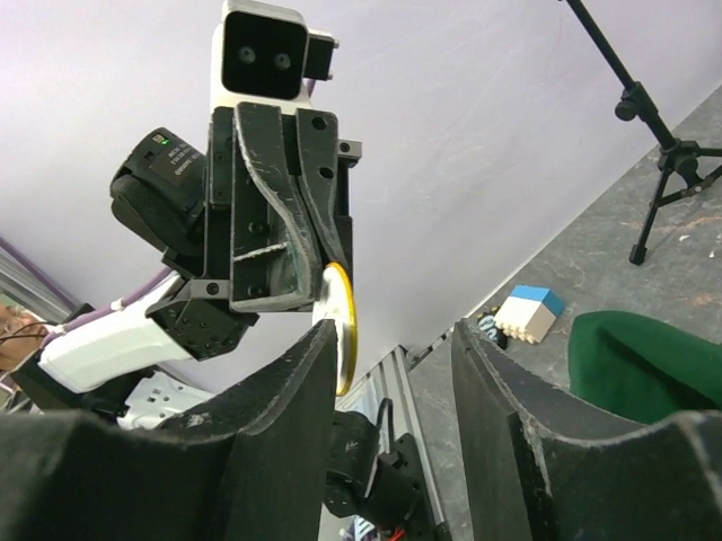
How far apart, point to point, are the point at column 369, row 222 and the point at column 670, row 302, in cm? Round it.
42
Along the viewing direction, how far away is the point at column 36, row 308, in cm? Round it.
74
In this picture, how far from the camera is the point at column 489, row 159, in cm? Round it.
71
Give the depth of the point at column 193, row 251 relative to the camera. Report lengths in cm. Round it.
33
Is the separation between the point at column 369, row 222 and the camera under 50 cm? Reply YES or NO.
NO
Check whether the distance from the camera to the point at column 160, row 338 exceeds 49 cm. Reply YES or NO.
NO
